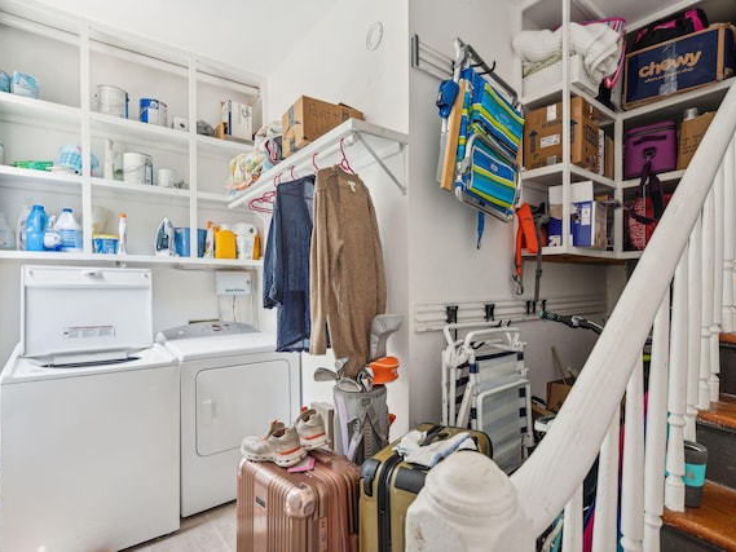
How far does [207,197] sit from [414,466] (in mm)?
2409

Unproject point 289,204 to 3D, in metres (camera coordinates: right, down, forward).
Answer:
(-0.40, -0.36, 1.98)

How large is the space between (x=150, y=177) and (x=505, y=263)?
2.48 metres

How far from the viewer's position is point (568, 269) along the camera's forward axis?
2886 mm

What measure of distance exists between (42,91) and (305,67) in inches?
67.5

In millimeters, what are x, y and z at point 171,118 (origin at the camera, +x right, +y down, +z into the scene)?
(-1511, -1215, 3005)

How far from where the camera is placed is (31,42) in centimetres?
253

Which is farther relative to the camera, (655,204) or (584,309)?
(584,309)

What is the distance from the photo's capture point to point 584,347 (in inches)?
120

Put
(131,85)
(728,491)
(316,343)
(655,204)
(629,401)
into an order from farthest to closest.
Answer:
(131,85) → (655,204) → (316,343) → (728,491) → (629,401)

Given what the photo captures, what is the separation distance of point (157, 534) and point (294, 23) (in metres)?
3.10

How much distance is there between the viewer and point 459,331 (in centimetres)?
206

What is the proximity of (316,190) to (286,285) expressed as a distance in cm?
53

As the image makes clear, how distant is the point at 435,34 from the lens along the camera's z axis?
77.9 inches

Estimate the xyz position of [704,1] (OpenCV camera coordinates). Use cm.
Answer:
(195, -159, 220)

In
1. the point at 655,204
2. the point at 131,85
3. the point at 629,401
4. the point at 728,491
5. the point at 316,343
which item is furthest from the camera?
the point at 131,85

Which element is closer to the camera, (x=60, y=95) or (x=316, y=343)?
(x=316, y=343)

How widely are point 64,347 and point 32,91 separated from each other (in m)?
1.55

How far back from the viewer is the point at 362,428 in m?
1.61

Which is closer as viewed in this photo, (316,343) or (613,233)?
(316,343)

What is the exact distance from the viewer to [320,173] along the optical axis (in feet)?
5.56

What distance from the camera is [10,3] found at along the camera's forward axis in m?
2.30

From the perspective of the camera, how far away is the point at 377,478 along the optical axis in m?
1.30
